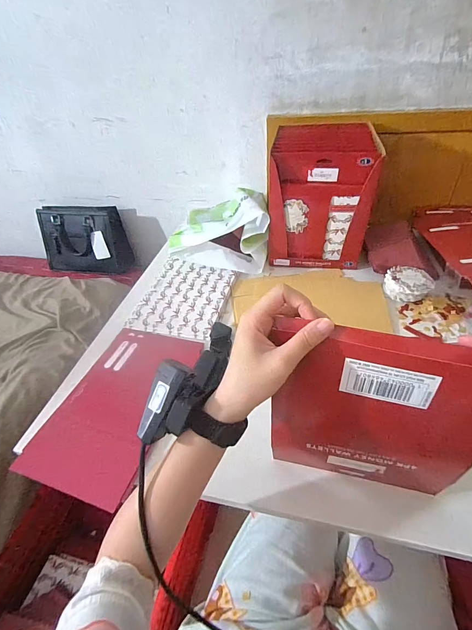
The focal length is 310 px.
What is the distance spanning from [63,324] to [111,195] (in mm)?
479

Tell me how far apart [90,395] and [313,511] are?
384 millimetres

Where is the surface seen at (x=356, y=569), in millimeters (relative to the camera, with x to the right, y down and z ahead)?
(168, 354, 426)

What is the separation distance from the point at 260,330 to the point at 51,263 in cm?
106.9

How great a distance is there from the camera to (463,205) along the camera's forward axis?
2.594 ft

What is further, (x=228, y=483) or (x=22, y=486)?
(x=22, y=486)

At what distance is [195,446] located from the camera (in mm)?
273

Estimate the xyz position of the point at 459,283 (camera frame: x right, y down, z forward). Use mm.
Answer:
(459, -63, 642)

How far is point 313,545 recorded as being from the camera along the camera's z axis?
445 mm

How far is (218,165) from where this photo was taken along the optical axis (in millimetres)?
879

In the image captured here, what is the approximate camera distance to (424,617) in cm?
38.5

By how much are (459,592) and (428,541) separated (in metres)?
0.295

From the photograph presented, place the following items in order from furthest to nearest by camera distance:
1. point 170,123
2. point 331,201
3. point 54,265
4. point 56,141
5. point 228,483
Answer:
point 54,265, point 56,141, point 170,123, point 331,201, point 228,483

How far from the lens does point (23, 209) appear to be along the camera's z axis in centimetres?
112.9

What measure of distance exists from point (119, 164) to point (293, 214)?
619mm

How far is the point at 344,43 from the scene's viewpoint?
67.6 cm

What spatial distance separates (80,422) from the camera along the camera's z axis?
0.491 m

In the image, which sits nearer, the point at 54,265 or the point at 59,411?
the point at 59,411

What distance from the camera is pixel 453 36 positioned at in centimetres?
64.2

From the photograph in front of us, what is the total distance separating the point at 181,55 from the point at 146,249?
53.7 cm

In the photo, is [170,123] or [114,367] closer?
[114,367]

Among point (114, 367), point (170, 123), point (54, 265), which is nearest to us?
point (114, 367)

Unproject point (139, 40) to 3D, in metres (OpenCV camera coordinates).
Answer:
(-0.226, -0.645, 0.759)
